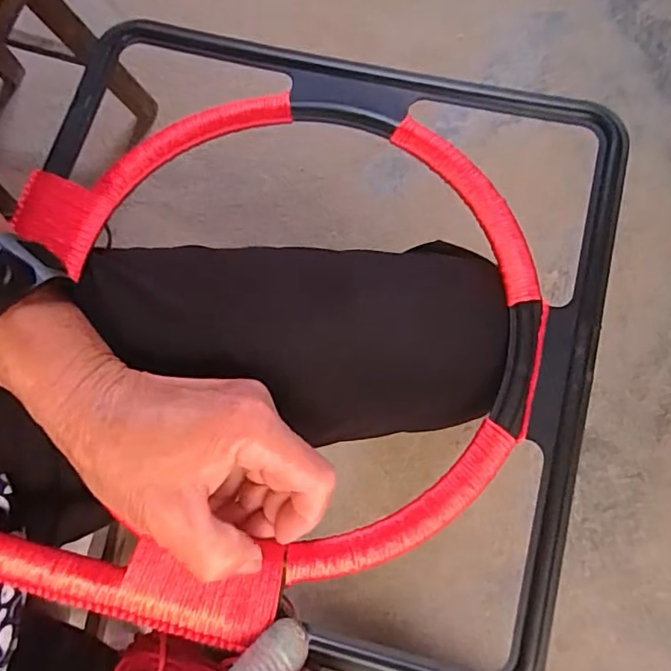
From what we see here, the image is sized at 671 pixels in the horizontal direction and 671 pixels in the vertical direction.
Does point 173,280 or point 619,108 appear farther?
point 619,108

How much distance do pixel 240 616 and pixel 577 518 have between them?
0.645m

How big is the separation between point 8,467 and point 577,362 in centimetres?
31.3

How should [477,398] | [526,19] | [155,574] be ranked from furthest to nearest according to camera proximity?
[526,19]
[477,398]
[155,574]

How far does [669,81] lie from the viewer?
931mm

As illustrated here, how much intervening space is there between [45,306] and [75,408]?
5.4cm

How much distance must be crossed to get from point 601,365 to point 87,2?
1153mm

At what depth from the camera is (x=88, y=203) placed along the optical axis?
0.323m

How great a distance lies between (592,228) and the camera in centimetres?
30.4

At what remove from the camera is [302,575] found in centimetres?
27.0

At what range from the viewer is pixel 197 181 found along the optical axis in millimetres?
924

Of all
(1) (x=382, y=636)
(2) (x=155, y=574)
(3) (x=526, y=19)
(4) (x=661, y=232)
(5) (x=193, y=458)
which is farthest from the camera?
(3) (x=526, y=19)

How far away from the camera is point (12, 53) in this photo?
90.0cm

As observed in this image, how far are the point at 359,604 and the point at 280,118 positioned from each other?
665mm

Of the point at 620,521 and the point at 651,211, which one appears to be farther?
the point at 651,211

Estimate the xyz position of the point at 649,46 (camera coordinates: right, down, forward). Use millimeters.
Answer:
(549, -503, 943)

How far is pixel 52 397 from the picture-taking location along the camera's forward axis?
24.2 cm

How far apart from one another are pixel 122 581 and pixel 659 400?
79.9 cm

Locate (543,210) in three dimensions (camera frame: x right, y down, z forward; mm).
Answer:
(329, -196, 851)

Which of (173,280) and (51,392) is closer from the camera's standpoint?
(51,392)

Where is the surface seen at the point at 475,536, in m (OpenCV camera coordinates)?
(0.202, 0.289, 0.772)

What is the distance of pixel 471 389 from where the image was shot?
0.291 meters

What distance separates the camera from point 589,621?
0.744 meters
